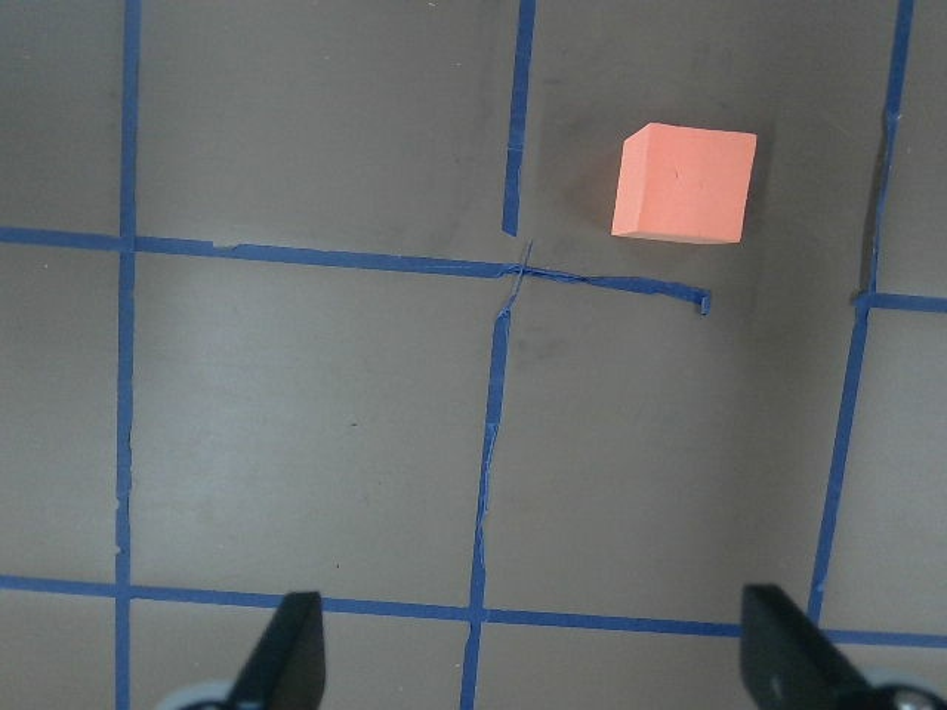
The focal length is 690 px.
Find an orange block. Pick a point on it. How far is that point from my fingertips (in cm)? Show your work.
Where the fingertips would meet: pixel (527, 604), depth: about 16.0 cm
Orange block: pixel (685, 176), depth: about 38.0 cm
Forward = object depth - fingertip depth = 38.0 - 16.0 = 22.0 cm
Right of the fingertips: about 10.4 cm
Down from the fingertips: about -15.8 cm
Distance = sqrt(forward^2 + right^2 + down^2) = sqrt(22.0^2 + 10.4^2 + (-15.8)^2) = 29.0 cm
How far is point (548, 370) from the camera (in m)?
0.456
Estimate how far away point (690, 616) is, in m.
0.483
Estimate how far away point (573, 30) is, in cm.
42.5
